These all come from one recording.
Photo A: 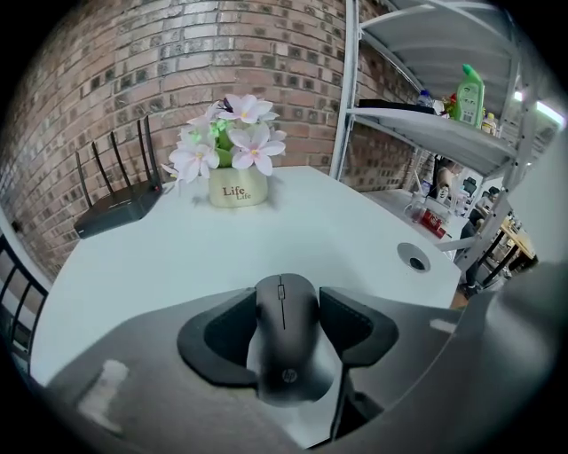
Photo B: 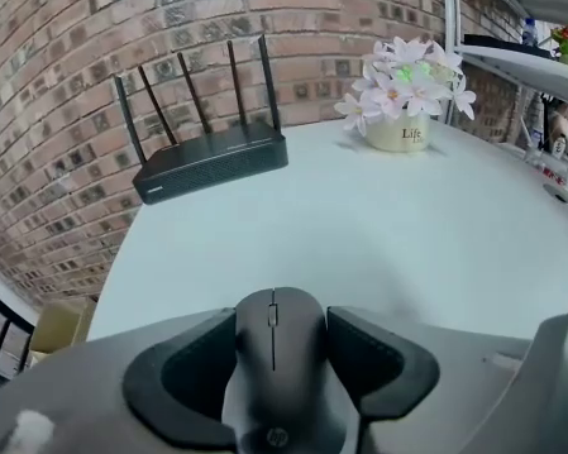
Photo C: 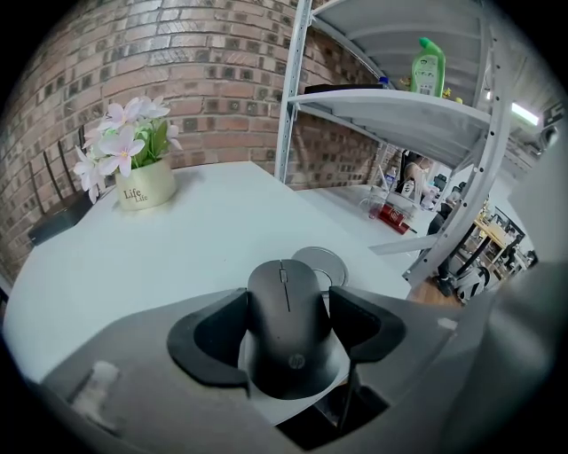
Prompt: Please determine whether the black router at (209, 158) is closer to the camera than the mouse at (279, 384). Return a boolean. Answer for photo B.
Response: false

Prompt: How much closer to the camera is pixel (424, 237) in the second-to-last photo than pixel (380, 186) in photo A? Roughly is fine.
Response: 68 cm

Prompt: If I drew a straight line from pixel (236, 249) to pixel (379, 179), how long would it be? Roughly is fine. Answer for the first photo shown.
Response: 101 cm

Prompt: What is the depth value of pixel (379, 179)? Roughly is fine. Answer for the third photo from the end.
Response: 80 cm

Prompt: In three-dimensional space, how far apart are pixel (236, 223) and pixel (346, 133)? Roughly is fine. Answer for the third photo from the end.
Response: 56 cm

